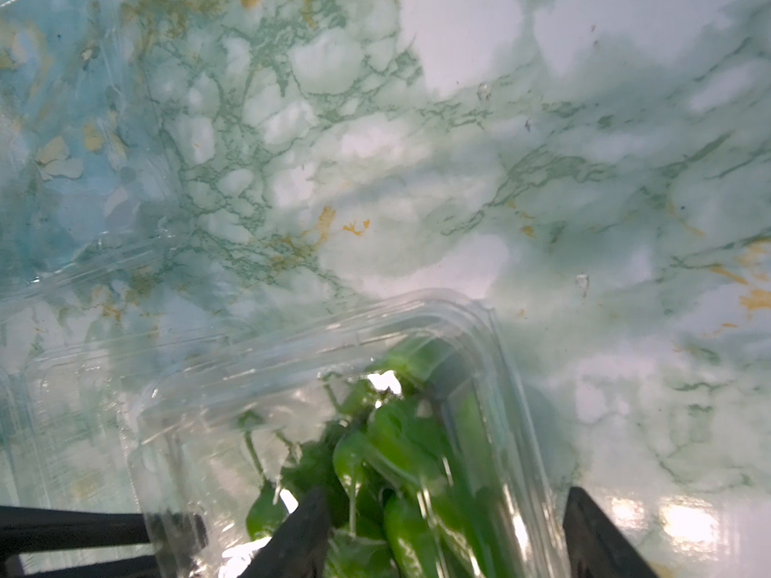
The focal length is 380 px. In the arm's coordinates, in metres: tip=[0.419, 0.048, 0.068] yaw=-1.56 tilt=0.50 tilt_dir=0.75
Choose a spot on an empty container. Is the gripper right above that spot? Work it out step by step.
Empty container: at (8, 140)
Spot straight below the gripper: (483, 421)
Error right in the picture ≈ -0.315 m
Error up in the picture ≈ 0.127 m
Picture right, in the arm's axes = (cos(yaw), sin(yaw)) = (cos(-1.56), sin(-1.56)) = (0.011, -1.000)
Picture up, in the arm's axes = (-sin(yaw), cos(yaw)) = (1.000, 0.011)
Move = error right × picture right + error up × picture up = -0.315 × (0.011, -1.000) + 0.127 × (1.000, 0.011) = (0.124, 0.316) m
New position = tip + move = (0.419, 0.048) + (0.124, 0.316) = (0.543, 0.364) m
Length of the move = √(0.124² + 0.316²) = 0.339 m
Lined up (within 0.02 m)? 0.339 ≥ 0.02, so no
